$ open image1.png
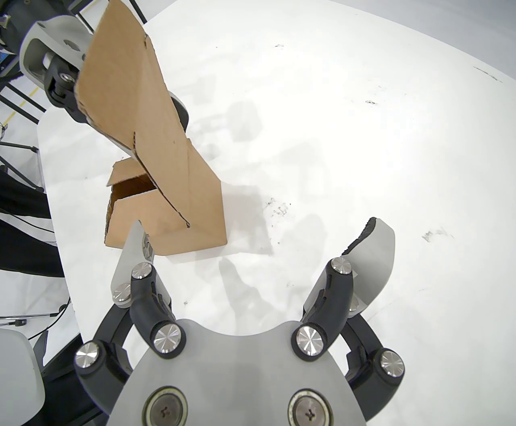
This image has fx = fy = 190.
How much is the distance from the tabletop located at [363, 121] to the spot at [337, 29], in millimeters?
181 mm
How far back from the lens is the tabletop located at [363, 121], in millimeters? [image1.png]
211 mm
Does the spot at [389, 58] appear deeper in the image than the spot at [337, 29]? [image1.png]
no
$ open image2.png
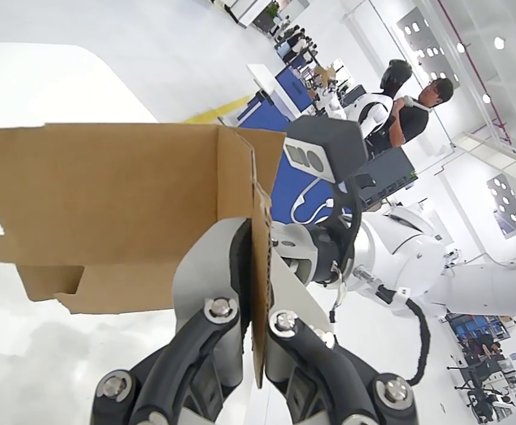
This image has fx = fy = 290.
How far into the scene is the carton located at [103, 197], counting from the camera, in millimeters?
161 mm
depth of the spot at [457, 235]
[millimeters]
6646 mm
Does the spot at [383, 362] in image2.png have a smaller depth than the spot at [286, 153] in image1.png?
no
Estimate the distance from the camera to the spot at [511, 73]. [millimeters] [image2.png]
5670 mm
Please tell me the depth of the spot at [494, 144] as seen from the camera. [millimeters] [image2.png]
6629 mm
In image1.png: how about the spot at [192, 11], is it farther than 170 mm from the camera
yes
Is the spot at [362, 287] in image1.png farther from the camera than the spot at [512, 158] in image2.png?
no
